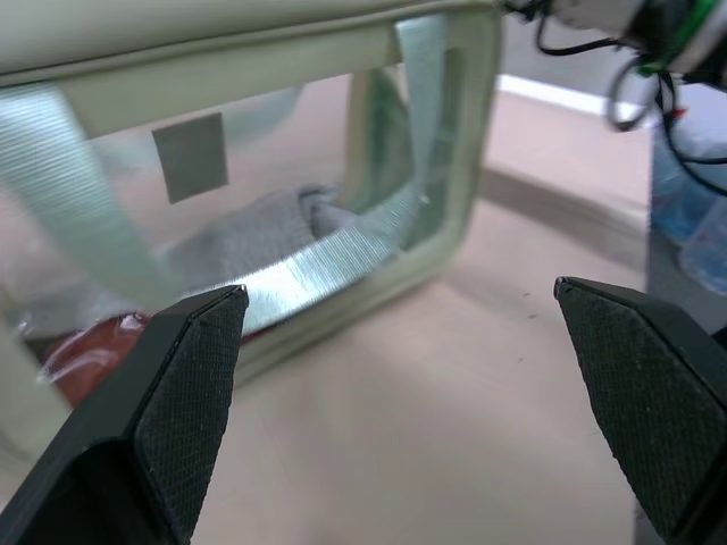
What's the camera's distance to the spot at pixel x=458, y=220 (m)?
0.284 m.
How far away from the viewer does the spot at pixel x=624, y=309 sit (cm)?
7.9 cm.
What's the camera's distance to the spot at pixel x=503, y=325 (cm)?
28.0 cm.
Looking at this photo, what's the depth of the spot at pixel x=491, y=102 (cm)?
22.9 cm.
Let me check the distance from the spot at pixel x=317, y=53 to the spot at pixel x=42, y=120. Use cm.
8.6 cm.
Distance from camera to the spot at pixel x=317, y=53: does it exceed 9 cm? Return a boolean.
True
